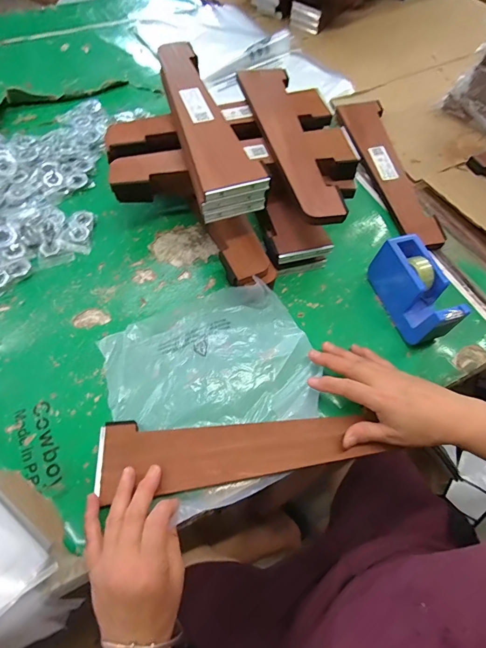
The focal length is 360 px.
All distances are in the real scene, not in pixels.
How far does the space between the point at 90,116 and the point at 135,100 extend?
4.24 inches

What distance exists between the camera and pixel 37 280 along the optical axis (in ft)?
1.67

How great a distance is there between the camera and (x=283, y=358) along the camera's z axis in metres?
0.45

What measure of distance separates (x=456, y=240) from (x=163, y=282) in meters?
0.46

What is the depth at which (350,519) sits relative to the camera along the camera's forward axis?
620 mm

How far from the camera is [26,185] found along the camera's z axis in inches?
22.61

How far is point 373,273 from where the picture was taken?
516mm

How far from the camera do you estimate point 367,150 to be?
63.7cm

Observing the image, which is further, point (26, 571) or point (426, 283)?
point (426, 283)

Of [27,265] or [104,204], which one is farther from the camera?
[104,204]

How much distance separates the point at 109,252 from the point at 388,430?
43.9 centimetres

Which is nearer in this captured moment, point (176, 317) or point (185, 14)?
point (176, 317)

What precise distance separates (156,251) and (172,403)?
240 mm

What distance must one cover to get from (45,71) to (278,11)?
567 millimetres

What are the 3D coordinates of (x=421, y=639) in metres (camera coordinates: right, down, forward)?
(0.112, 0.197, 0.226)

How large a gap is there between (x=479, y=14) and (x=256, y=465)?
1.24m

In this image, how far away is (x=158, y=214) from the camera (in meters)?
0.58

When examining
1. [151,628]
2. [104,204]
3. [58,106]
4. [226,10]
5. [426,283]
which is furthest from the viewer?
[226,10]

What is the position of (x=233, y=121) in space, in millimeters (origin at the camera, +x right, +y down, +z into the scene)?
(-14, -314, 560)

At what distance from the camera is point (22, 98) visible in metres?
0.68

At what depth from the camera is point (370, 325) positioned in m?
0.50

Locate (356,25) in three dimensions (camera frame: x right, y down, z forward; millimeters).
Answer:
(288, -758, 915)

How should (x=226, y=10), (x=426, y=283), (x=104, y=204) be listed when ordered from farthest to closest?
(x=226, y=10) → (x=104, y=204) → (x=426, y=283)
